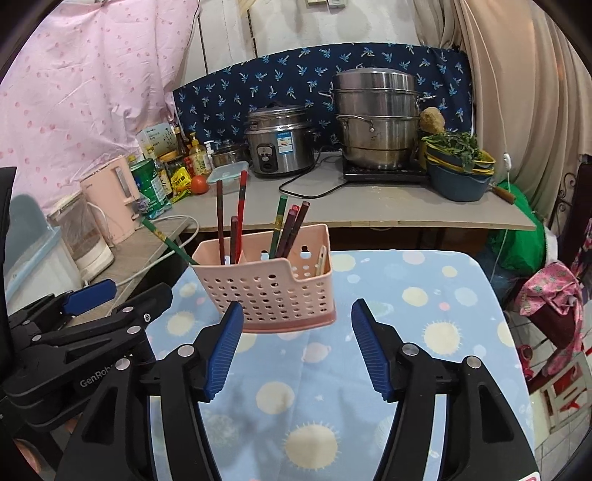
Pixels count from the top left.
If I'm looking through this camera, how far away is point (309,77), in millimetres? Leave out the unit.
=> 781
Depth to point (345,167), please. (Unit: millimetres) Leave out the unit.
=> 711
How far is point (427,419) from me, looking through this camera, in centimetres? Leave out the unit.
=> 4.3
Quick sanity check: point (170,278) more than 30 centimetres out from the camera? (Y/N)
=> Y
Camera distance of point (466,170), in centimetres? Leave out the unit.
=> 44.8
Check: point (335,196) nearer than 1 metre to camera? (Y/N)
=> Y
